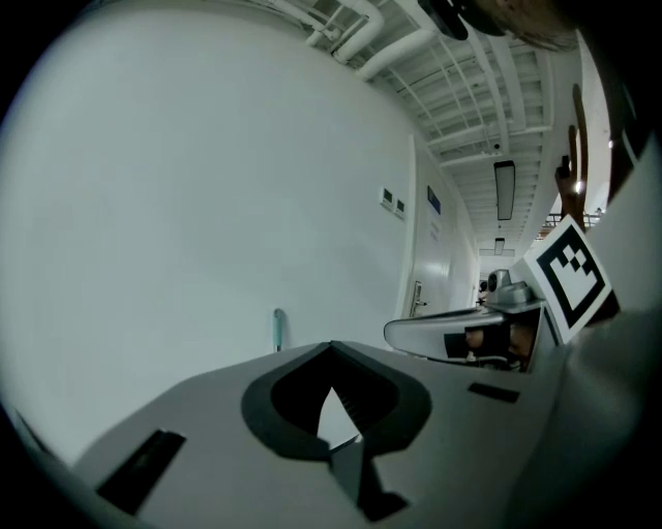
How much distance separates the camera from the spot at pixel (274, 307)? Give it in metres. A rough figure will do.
approx. 0.40 metres
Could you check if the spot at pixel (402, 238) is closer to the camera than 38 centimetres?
no
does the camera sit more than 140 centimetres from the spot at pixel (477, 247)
yes
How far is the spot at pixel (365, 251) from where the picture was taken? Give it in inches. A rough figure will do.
approx. 24 inches
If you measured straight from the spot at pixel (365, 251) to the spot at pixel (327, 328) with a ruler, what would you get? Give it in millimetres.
approx. 318 millimetres
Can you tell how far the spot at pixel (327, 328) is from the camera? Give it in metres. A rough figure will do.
approx. 0.51 metres
